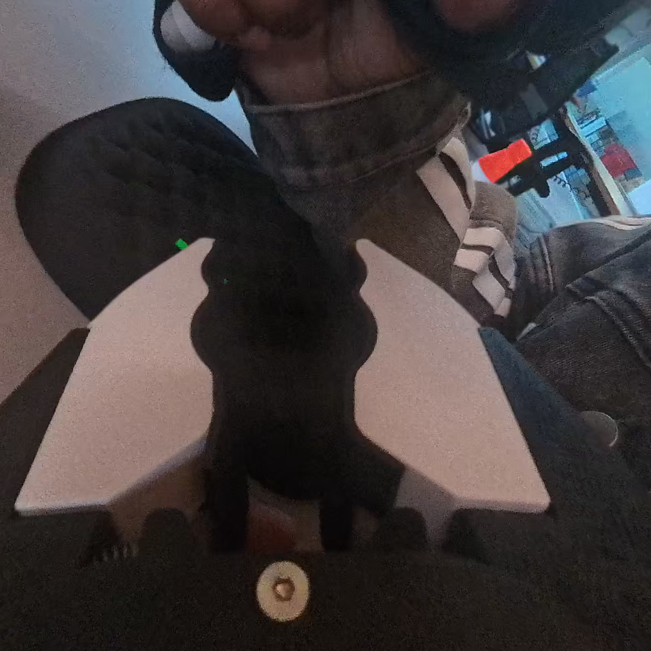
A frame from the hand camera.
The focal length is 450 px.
Q: Okay, the spot at pixel (567,34) versus the spot at pixel (553,65): which one's closer to the camera?
(1) the spot at pixel (567,34)
(2) the spot at pixel (553,65)
A: 1
Q: How far back from the lens is the spot at pixel (285,140)?
(1) 5.6 cm
(2) 7.9 cm
(3) 15.8 cm
(4) 11.2 cm
A: 3
Q: Compare the depth of the spot at pixel (67,131) and the spot at pixel (632,456); which is closer to the camera?
(1) the spot at pixel (632,456)
(2) the spot at pixel (67,131)
A: 2
Q: From where the camera is, is the spot at pixel (407,443) the more distant one compared to the spot at pixel (126,147)?
(1) No
(2) Yes
A: 1
